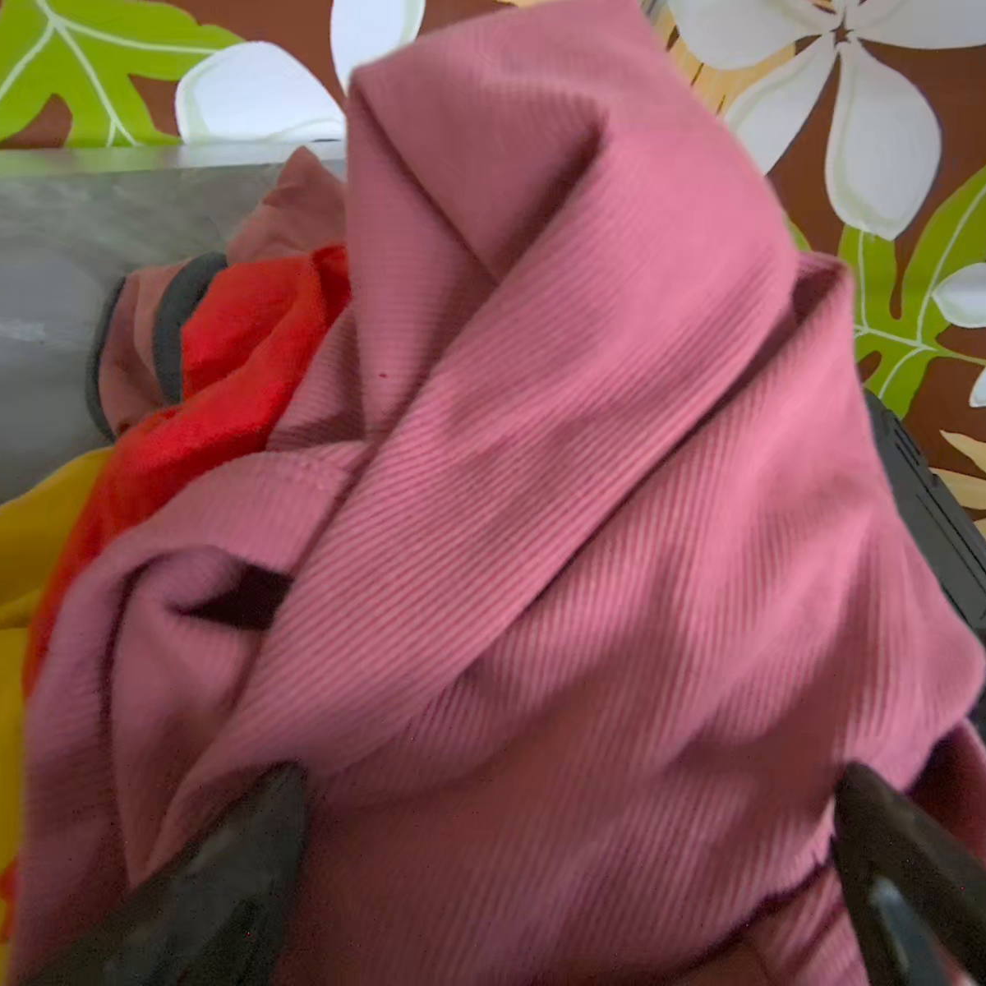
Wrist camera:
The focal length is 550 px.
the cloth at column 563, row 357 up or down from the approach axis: up
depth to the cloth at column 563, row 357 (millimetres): 86
